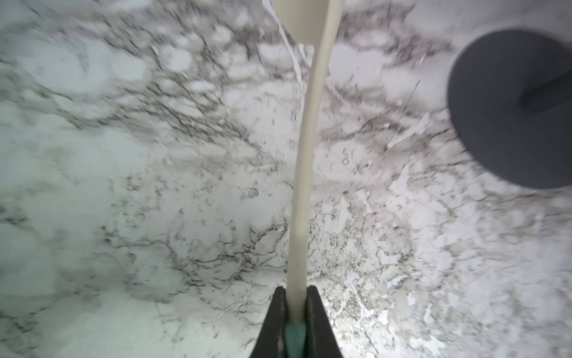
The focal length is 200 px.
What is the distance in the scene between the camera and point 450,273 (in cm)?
15.3

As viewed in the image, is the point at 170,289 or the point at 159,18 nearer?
the point at 170,289

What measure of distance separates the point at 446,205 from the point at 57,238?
0.983 ft

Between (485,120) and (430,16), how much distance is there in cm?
9.9

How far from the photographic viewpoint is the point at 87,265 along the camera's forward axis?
148 mm

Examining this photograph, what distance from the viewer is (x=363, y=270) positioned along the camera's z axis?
152 mm

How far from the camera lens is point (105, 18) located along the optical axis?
0.169 metres

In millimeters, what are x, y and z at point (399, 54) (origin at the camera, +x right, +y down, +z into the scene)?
(93, -104, 174)

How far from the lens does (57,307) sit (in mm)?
144

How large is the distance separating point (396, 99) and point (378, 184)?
0.229 ft

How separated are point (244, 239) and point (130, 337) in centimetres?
10.2

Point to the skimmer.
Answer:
(304, 155)

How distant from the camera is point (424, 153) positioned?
164 millimetres

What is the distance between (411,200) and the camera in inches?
6.27

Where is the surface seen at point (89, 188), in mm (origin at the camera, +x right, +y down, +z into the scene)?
(-158, 5, 155)

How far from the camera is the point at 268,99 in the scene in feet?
0.548

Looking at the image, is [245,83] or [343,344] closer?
[343,344]

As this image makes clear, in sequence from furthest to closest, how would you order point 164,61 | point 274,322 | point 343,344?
point 164,61 → point 343,344 → point 274,322
